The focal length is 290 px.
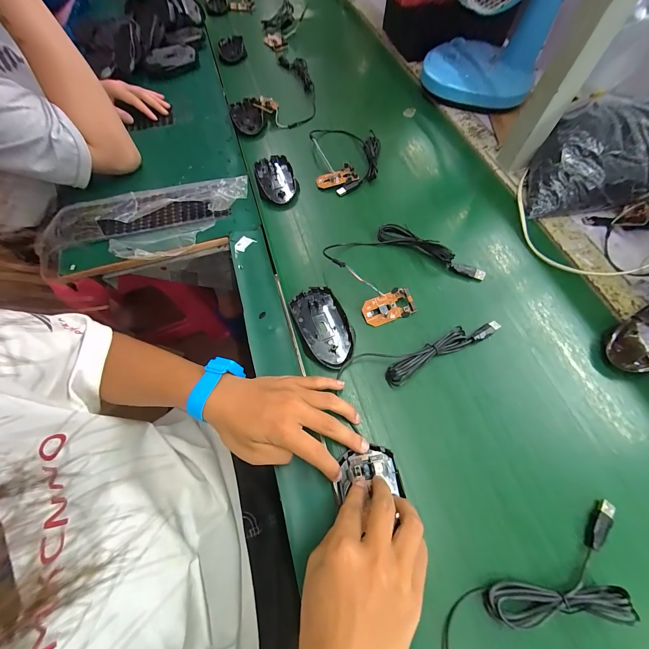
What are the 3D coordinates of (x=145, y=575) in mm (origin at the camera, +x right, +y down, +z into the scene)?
(-193, 271, 308)

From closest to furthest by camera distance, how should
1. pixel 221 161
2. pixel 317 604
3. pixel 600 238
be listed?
pixel 317 604, pixel 600 238, pixel 221 161

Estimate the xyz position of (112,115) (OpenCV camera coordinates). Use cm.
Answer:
(-33.8, -33.5, 45.7)

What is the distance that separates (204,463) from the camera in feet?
1.30

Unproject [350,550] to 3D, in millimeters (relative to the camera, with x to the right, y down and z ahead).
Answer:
(18, 156, 197)

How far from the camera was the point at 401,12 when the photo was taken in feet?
2.03

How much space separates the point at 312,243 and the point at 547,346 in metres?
0.33

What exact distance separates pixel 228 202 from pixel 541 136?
1.592 ft

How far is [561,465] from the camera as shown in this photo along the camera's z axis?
299 millimetres

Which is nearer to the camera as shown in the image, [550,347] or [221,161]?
[550,347]

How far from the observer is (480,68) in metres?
0.55

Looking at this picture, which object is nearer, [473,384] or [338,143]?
[473,384]

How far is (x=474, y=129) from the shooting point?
54.1cm

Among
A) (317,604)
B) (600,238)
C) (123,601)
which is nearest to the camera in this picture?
(317,604)

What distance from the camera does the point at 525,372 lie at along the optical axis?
0.34 m

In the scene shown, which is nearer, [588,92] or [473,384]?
[473,384]

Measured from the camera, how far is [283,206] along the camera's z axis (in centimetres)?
46.7

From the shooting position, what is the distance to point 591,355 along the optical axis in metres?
0.35

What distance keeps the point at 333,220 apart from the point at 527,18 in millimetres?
512

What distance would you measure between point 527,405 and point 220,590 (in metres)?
0.42

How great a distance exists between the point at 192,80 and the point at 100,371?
64.9 centimetres

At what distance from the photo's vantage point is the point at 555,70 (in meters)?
0.37

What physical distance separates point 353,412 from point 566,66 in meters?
0.50
